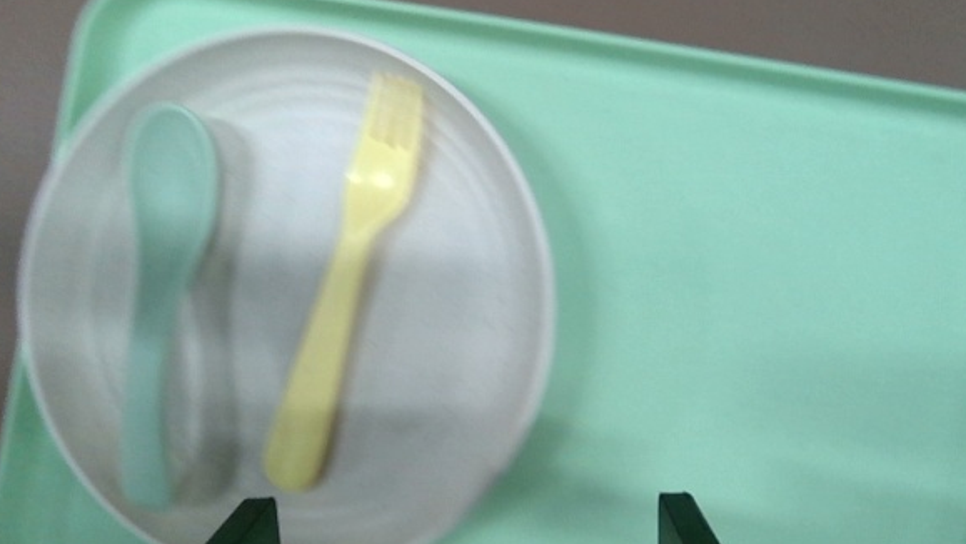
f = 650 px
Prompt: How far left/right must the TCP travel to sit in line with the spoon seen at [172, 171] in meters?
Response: From here, 0.113 meters left.

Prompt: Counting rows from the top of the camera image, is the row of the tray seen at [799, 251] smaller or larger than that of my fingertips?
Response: The row number is smaller for the tray seen at [799, 251].

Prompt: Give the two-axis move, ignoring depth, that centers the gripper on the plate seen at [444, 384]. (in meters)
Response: 0.014 meters left and 0.010 meters up to line up with the plate seen at [444, 384].

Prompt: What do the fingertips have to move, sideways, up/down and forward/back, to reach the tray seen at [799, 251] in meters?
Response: Head 0.114 meters right, 0.060 meters up and 0.072 meters forward.

